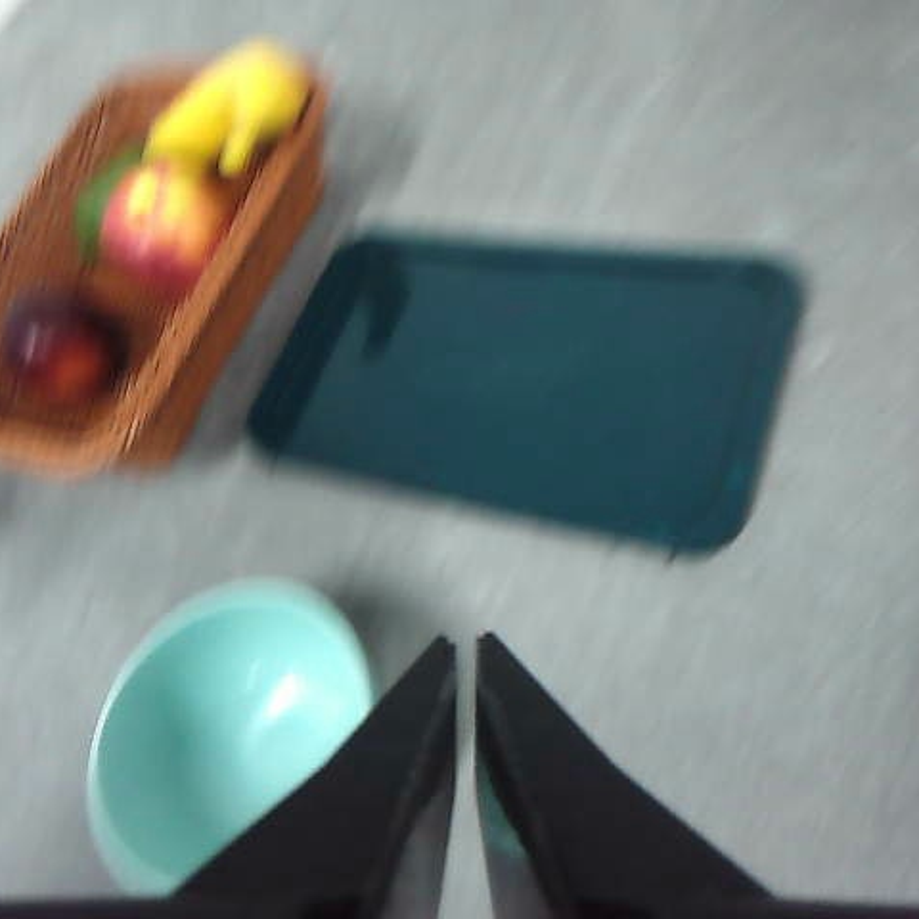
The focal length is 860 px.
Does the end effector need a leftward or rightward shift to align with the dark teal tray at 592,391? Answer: That's right.
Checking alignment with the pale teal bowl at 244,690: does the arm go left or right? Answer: Looks like left.
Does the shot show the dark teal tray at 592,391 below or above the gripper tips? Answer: In the shot, the dark teal tray at 592,391 is above the gripper tips.
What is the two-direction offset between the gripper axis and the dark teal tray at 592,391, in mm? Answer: Move the gripper 63 mm right and 49 mm down.
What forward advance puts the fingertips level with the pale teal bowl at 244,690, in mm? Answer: Roughly 224 mm.
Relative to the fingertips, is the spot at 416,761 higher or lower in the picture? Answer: In the picture, the spot at 416,761 appears lower than the fingertips.
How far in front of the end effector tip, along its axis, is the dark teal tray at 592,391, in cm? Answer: About 29.6 cm.
